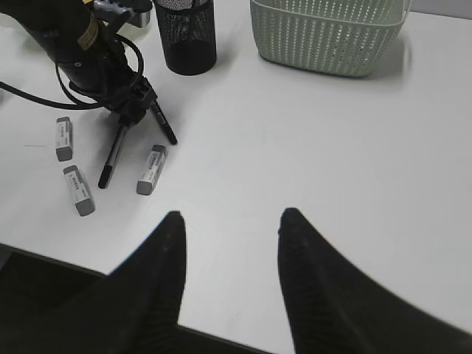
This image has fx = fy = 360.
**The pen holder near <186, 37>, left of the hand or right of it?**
left

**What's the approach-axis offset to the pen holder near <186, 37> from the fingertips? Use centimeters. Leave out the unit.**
39.5

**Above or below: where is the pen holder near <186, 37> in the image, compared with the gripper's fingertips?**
above

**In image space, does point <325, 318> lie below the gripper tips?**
yes

